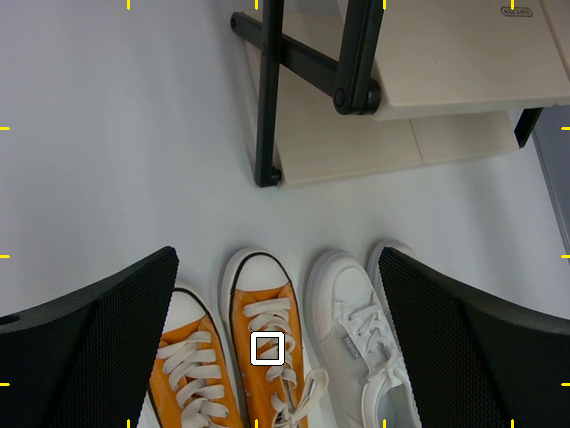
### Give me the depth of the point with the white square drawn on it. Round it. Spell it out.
Fourteen inches

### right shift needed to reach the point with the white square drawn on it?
No

